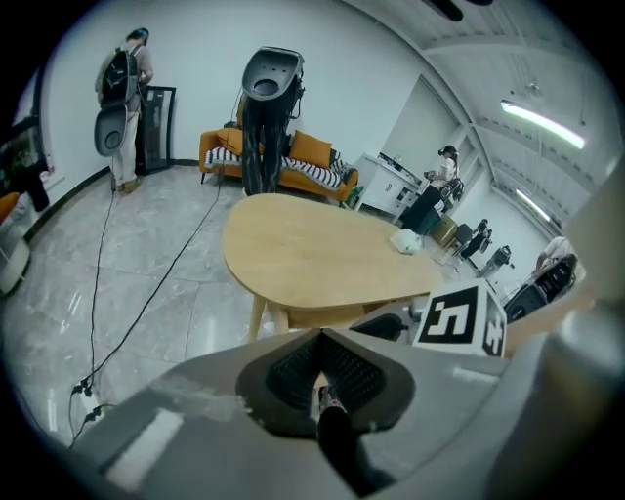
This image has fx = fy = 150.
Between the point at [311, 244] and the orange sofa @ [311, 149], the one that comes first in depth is the point at [311, 244].
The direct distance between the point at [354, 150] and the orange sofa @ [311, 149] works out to 2.4ft.
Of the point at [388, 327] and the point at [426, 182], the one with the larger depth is the point at [426, 182].
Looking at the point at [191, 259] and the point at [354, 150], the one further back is the point at [354, 150].
